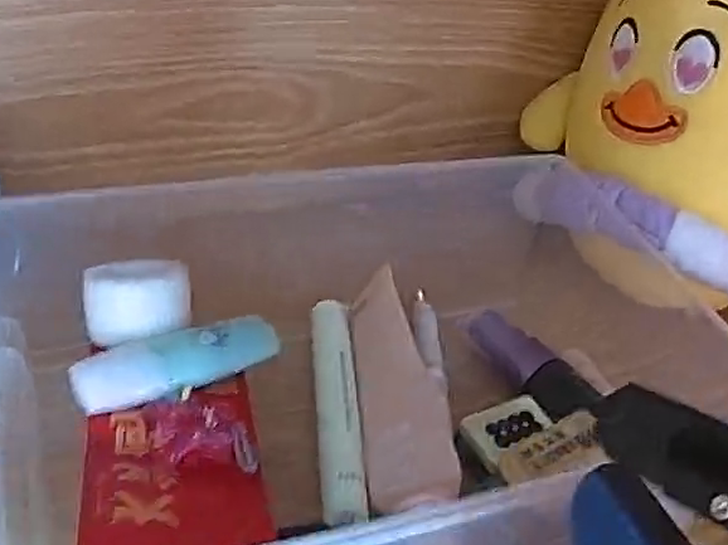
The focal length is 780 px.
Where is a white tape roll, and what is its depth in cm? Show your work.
Position in the image: (132, 300)
Opposite edges: (83, 309), (189, 292)
Size in pixels = sqrt((189 - 83)^2 + (309 - 292)^2) = 107 px
Physical size: about 3.8 cm
Distance = focal length * physical size / size in pixels = 780 * 3.8 / 107 = 27.7 cm
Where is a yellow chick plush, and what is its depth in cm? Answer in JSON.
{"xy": [699, 129], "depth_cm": 29.5}
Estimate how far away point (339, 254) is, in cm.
32.6
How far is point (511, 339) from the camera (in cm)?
31.2
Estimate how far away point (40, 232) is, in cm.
27.9
